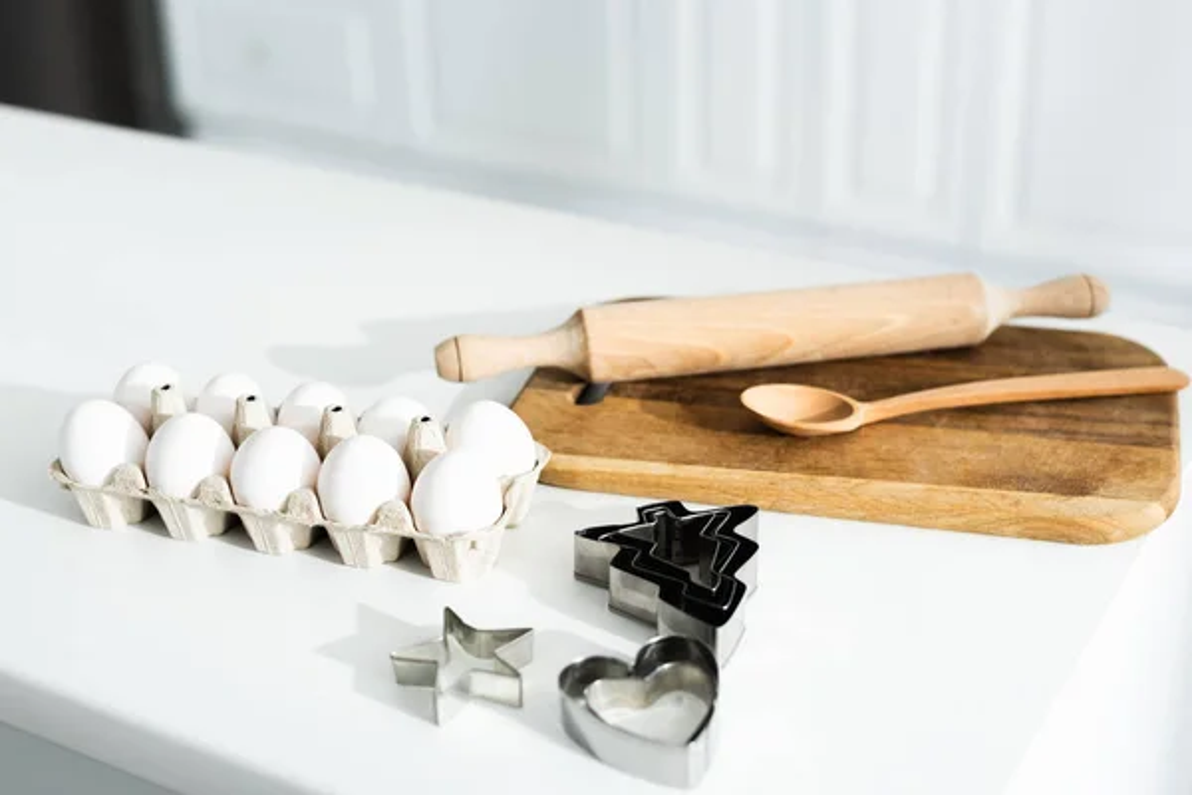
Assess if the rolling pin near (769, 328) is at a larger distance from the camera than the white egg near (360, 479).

Yes.

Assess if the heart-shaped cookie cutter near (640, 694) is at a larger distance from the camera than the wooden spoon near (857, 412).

No.

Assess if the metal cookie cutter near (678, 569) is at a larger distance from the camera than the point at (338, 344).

No.

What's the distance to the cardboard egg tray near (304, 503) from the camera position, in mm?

It's about 1231 mm away.

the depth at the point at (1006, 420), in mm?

About 1370 mm.

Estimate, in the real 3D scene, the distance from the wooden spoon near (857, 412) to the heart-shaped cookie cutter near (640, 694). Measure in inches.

Looks like 10.9 in.

